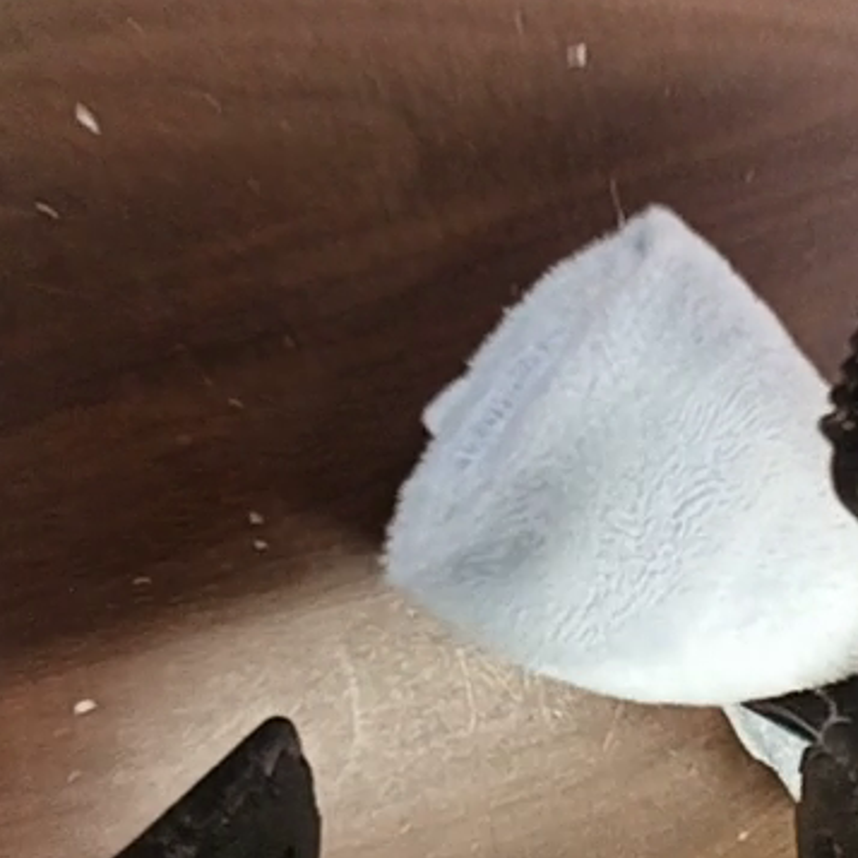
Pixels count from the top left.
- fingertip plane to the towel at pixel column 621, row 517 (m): 0.063
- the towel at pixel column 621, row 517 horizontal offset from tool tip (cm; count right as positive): 1.2
